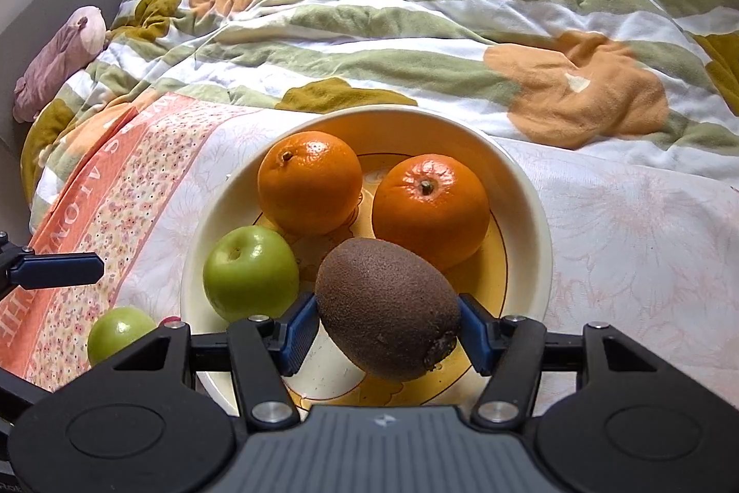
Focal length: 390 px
Input: Judging by the image, how wide do you think the kiwi is? Use cm. Leave out the unit.
Output: 5.3
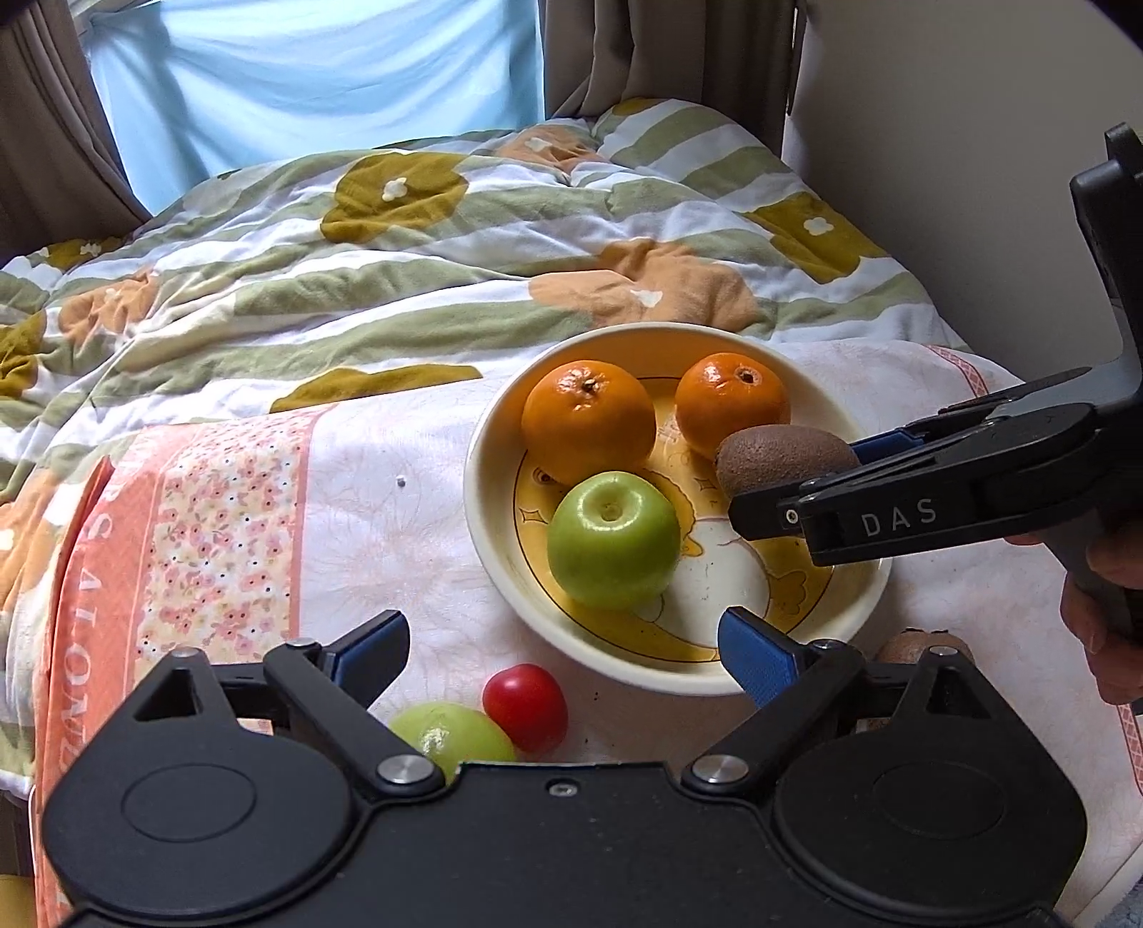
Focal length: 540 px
Input: Judging by the image, how wide do you think the green apple at [613, 533] is? Use cm. Leave out the unit.
Output: 5.1
